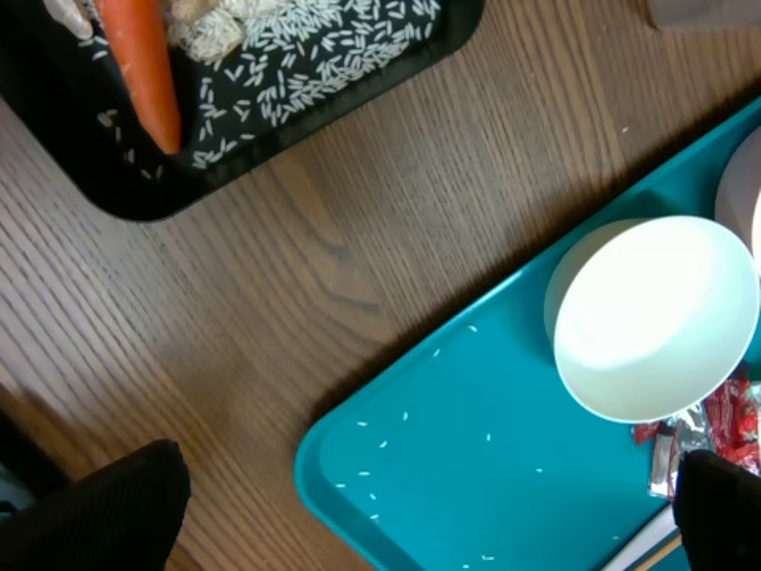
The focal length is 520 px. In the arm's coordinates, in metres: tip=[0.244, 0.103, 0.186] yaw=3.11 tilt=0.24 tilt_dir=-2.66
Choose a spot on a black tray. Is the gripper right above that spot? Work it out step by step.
Black tray: at (59, 88)
Going straight down, the gripper lands at: (356, 230)
Error right in the picture ≈ -0.126 m
Error up in the picture ≈ 0.070 m
Picture right, in the arm's axes = (cos(yaw), sin(yaw)) = (cos(3.11), sin(3.11)) = (-1.000, 0.032)
Picture up, in the arm's axes = (-sin(yaw), cos(yaw)) = (-0.032, -1.000)
Move = error right × picture right + error up × picture up = -0.126 × (-1.000, 0.032) + 0.070 × (-0.032, -1.000) = (0.124, -0.074) m
New position = tip + move = (0.244, 0.103) + (0.124, -0.074) = (0.368, 0.029) m
Distance to move = √(0.124² + (-0.074)²) = 0.144 m
Lined up (within 0.02 m)? 0.144 ≥ 0.02, so no
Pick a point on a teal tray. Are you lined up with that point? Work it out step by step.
Teal tray: at (460, 451)
Going straight down, the gripper lands at: (356, 230)
Error right in the picture ≈ 0.061 m
Error up in the picture ≈ -0.146 m
Picture right, in the arm's axes = (cos(yaw), sin(yaw)) = (cos(3.11), sin(3.11)) = (-1.000, 0.032)
Picture up, in the arm's axes = (-sin(yaw), cos(yaw)) = (-0.032, -1.000)
Move = error right × picture right + error up × picture up = 0.061 × (-1.000, 0.032) + (-0.146) × (-0.032, -1.000) = (-0.056, 0.148) m
New position = tip + move = (0.244, 0.103) + (-0.056, 0.148) = (0.188, 0.251) m
Distance to move = √((-0.056)² + 0.148²) = 0.158 m
Lined up (within 0.02 m)? 0.158 ≥ 0.02, so no
